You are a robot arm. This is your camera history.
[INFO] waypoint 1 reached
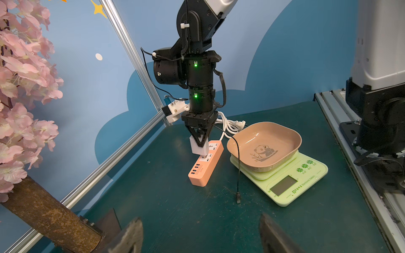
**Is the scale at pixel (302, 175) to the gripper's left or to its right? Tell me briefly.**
Right, as far as I can tell.

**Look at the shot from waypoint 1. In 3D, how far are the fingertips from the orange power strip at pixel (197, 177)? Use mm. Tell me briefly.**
Estimated at 276 mm.

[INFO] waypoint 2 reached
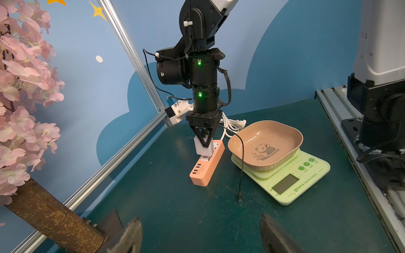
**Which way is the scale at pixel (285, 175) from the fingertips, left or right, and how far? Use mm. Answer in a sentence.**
My estimate is 179 mm right.

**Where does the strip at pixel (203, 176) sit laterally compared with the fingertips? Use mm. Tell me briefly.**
Maybe 8 mm right.

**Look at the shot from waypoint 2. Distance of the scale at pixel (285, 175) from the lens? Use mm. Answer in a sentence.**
Its depth is about 297 mm.

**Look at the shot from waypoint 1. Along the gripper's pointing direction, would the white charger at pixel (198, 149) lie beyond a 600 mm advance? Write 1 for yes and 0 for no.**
0

